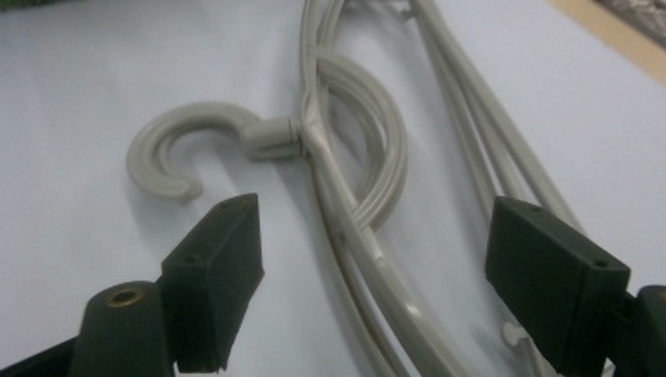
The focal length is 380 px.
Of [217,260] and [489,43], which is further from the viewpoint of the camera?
[489,43]

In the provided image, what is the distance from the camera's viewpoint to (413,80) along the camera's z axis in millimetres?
268

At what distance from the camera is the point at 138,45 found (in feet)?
0.865

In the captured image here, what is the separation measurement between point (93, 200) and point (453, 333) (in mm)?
190

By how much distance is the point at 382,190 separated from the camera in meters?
0.177

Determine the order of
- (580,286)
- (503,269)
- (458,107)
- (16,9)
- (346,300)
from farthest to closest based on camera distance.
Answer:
(16,9) → (458,107) → (346,300) → (503,269) → (580,286)

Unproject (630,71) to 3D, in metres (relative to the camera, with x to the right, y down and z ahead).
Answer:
(0.242, -0.095, 0.298)

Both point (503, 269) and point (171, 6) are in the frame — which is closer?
point (503, 269)

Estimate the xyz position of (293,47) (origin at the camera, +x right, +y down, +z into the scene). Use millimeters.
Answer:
(-29, -104, 277)

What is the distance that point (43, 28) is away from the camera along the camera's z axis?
0.265 meters

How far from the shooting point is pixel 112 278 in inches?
6.79

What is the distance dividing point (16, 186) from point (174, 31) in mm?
147

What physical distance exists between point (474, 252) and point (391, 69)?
146 millimetres

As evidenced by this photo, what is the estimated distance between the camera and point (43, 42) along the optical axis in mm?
257

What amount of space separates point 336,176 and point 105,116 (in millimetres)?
151

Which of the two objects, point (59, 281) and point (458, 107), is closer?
point (59, 281)

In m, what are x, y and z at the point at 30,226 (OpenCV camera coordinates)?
(-0.147, 0.018, 0.184)

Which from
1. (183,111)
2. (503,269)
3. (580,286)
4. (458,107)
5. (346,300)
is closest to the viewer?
(580,286)

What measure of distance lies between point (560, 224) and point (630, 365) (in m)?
0.030

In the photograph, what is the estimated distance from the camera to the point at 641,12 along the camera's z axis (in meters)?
1.703

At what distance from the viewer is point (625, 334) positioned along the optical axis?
2.55 inches

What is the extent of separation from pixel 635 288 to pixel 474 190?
0.311 feet

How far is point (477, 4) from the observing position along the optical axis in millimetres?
334
